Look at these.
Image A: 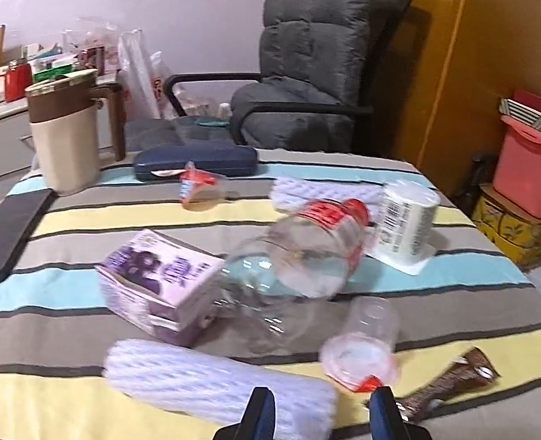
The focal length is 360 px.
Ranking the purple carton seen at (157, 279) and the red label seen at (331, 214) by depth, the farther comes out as the red label.
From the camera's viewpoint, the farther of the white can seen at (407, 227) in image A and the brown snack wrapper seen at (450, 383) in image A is the white can.
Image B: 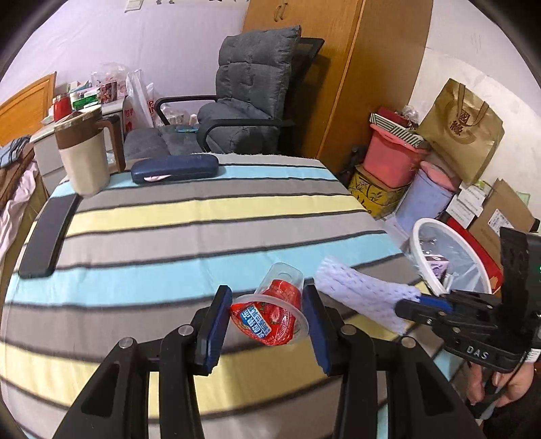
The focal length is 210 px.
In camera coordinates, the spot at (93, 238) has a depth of 187 millimeters.
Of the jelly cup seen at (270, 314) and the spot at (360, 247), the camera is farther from the spot at (360, 247).
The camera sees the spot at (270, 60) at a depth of 381 millimeters.
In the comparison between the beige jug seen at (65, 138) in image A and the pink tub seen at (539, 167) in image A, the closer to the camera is the beige jug.
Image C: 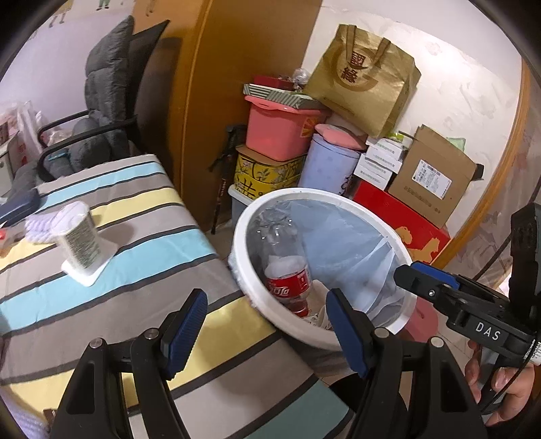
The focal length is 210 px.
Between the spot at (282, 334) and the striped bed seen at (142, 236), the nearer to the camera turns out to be the spot at (282, 334).
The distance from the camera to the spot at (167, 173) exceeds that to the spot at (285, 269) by 362 millimeters.
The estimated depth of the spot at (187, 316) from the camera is 86 millimeters.
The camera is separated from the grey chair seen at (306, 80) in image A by 703 millimeters.
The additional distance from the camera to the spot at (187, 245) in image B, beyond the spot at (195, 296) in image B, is 39 millimeters.
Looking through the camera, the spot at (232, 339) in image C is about 155 millimeters away.
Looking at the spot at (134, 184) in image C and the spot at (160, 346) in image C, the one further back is the spot at (134, 184) in image C.
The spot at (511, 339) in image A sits 211 millimeters from the camera.
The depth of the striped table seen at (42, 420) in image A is 140 millimeters.
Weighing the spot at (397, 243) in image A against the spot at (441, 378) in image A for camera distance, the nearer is the spot at (441, 378) in image A.
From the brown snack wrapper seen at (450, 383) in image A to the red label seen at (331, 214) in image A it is 127 millimeters.
